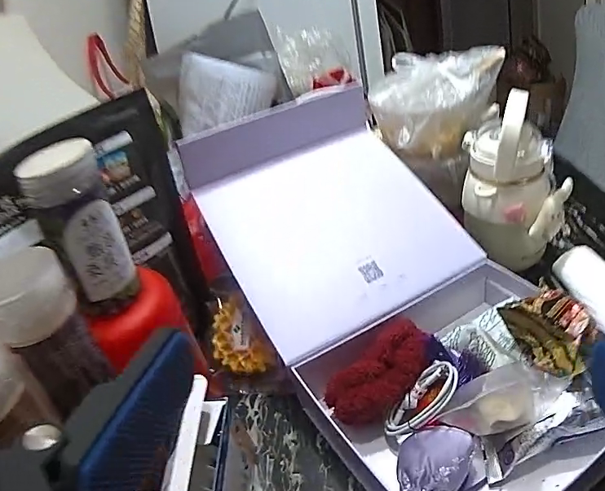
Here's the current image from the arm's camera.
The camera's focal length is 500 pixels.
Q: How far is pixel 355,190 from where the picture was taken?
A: Estimated at 52.3cm.
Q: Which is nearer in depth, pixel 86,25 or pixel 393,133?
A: Going with pixel 393,133.
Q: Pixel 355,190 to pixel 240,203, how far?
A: Around 12.1cm.
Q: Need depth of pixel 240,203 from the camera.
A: That's 51.2cm.
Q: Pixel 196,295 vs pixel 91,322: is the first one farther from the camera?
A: yes
